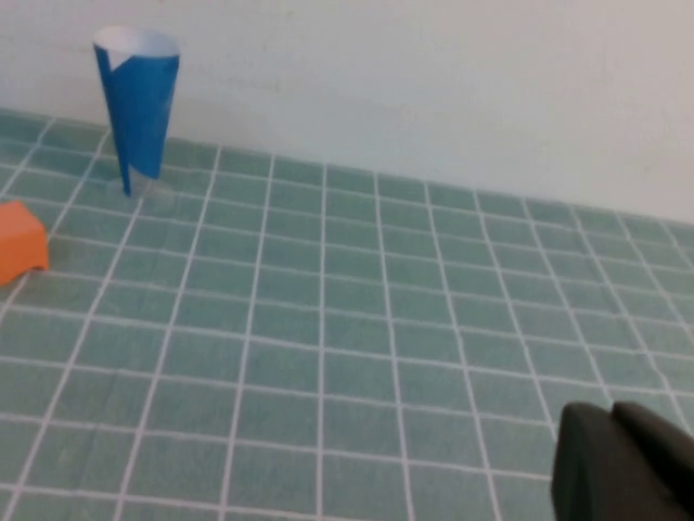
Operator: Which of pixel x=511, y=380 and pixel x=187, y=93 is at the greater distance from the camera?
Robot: Pixel x=187, y=93
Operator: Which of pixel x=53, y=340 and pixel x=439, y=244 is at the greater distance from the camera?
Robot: Pixel x=439, y=244
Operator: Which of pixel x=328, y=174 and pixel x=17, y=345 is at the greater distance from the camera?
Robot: Pixel x=328, y=174
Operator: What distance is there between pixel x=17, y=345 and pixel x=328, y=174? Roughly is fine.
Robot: Around 32 cm
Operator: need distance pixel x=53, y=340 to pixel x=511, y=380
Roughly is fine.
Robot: Around 30 cm
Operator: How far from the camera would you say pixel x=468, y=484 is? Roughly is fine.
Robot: Around 38 cm
